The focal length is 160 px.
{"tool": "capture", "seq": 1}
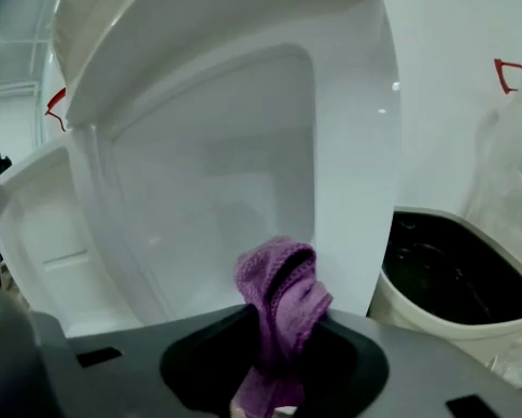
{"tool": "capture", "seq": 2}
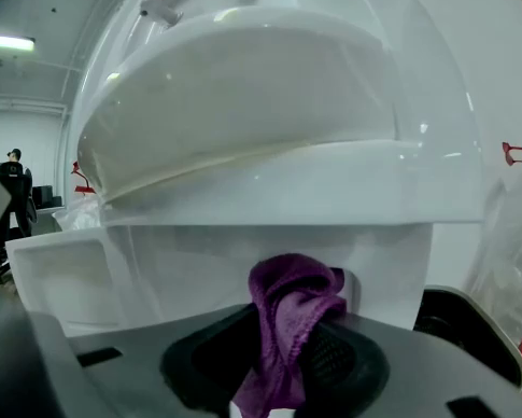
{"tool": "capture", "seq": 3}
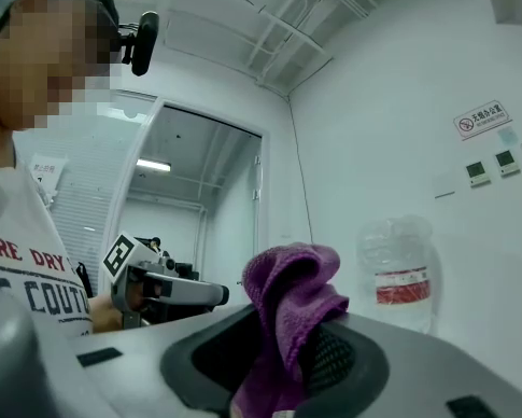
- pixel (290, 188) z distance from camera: 132.9 cm
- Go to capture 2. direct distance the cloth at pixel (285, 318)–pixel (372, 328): 4.4 cm
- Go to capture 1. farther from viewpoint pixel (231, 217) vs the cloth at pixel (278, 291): pixel (231, 217)
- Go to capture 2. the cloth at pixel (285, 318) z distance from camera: 7.5 cm
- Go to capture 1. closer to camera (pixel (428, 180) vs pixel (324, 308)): pixel (324, 308)
